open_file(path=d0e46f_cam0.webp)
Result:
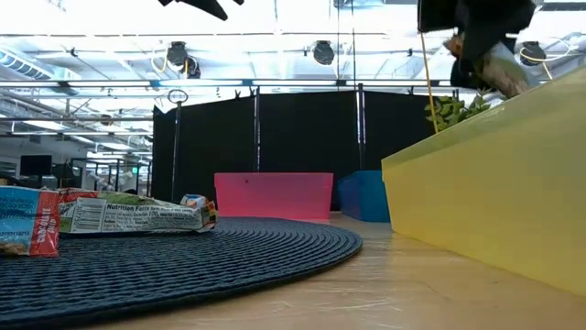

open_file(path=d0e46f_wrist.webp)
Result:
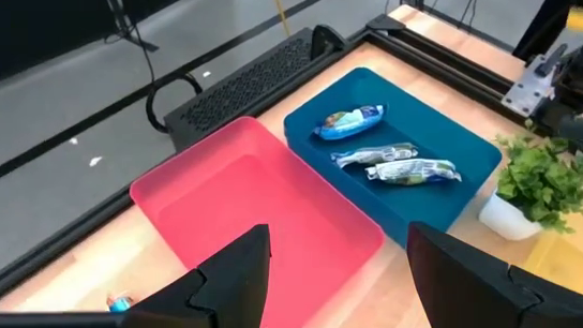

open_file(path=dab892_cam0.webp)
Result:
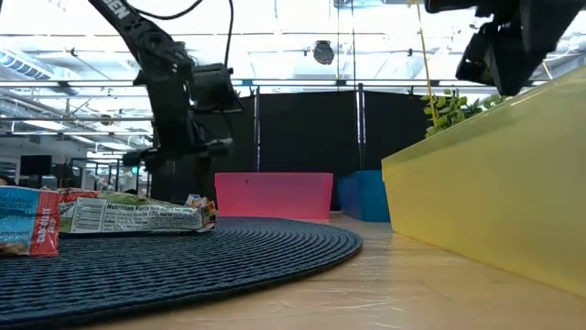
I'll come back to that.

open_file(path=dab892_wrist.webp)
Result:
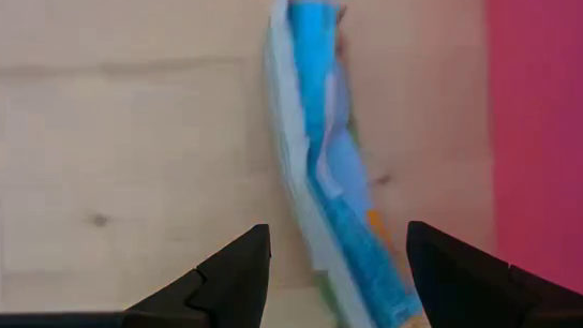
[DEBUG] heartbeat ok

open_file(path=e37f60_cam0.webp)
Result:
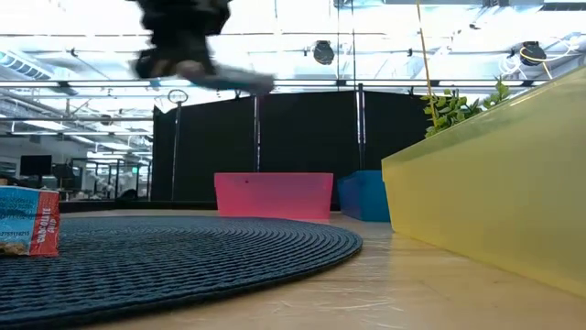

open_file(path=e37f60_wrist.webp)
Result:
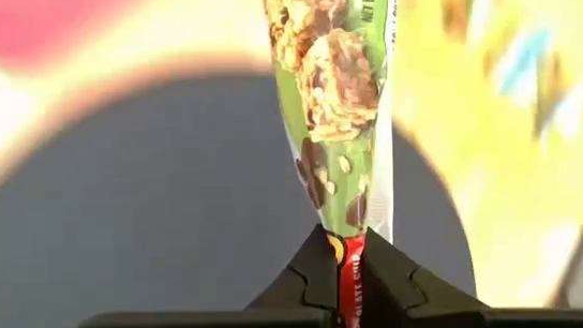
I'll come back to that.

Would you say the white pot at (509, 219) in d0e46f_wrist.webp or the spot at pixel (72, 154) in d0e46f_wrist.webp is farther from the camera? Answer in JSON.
{"answer": "spot at pixel (72, 154) in d0e46f_wrist.webp"}
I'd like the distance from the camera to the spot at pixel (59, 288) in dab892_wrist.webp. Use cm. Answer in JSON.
{"answer_cm": 12.9}
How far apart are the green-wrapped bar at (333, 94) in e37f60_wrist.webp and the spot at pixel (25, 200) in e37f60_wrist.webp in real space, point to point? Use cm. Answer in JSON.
{"answer_cm": 19.1}
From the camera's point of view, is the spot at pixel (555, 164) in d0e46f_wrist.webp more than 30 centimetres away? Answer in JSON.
{"answer": true}
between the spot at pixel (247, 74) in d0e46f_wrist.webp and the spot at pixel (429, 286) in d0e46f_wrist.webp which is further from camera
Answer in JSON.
{"answer": "spot at pixel (247, 74) in d0e46f_wrist.webp"}
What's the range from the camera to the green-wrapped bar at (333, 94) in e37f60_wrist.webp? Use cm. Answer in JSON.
{"answer_cm": 8.1}
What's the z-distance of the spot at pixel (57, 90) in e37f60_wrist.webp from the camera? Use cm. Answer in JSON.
{"answer_cm": 20.0}
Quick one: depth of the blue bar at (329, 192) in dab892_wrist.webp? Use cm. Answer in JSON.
{"answer_cm": 11.2}
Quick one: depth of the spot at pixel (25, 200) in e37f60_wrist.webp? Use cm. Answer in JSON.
{"answer_cm": 19.0}
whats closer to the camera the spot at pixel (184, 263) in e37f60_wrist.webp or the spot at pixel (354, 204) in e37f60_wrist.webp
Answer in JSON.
{"answer": "spot at pixel (354, 204) in e37f60_wrist.webp"}
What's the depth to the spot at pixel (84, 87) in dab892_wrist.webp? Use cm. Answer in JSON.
{"answer_cm": 13.6}
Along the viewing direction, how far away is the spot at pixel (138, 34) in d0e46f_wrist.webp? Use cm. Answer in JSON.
{"answer_cm": 206.7}
